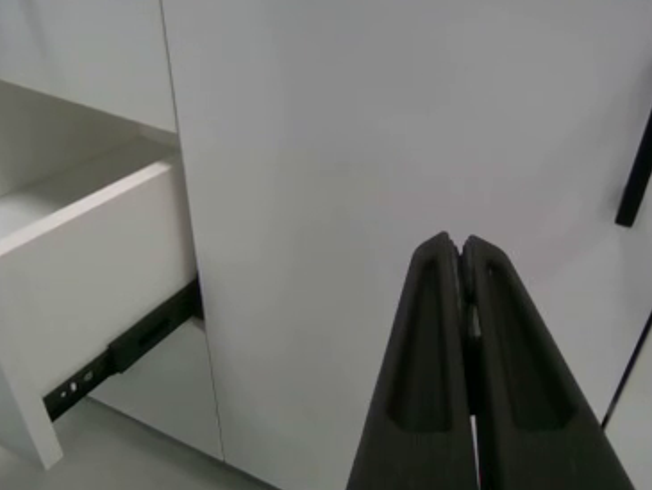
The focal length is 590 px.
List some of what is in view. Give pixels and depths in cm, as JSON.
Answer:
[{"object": "cabinet doors", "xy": [440, 109], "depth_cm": 39.1}]

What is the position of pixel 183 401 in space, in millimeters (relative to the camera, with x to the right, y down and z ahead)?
(-173, 194, 741)

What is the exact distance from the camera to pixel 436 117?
1.293 feet

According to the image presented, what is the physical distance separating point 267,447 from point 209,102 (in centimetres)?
42.2

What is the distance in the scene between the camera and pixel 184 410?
751 millimetres

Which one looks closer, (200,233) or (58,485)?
(200,233)

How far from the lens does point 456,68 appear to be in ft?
1.220

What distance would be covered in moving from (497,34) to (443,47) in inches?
1.41

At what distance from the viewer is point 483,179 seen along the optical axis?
400mm

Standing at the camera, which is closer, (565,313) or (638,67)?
(638,67)

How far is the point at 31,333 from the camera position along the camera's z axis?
0.474 meters

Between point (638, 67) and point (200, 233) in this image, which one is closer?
point (638, 67)

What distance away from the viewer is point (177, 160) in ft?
1.847

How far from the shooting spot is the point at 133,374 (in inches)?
30.15

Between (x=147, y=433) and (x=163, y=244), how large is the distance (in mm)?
415

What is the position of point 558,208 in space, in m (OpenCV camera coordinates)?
(0.159, -0.025, 0.382)

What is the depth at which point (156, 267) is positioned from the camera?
570mm

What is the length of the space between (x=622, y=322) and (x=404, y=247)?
0.575 feet
